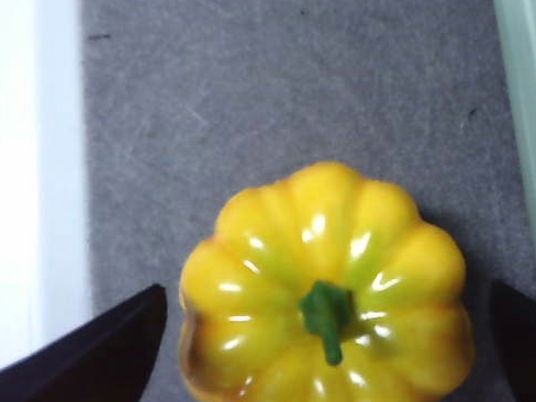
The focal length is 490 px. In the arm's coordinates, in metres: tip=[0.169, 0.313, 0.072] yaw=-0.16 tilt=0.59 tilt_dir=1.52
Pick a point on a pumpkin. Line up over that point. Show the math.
Pumpkin: at (327, 310)
Spot straight below the gripper: (331, 299)
Gap right in the picture ~ 0.000 m
Gap up in the picture ~ -0.002 m
Picture right, in the arm's axes = (cos(yaw), sin(yaw)) = (cos(-0.16), sin(-0.16)) = (0.987, -0.159)
Picture up, in the arm's axes = (-sin(yaw), cos(yaw)) = (0.159, 0.987)
Move = gap right * picture right + gap up * picture up = 0.000 * (0.987, -0.159) + (-0.002) * (0.159, 0.987) = (0.000, -0.002) m
New position = tip + move = (0.169, 0.313) + (0.000, -0.002) = (0.169, 0.311) m
Distance to move = sqrt(0.000**2 + (-0.002)**2) = 0.002 m
Already lined up (within 0.02 m)? 0.002 < 0.02, so yes
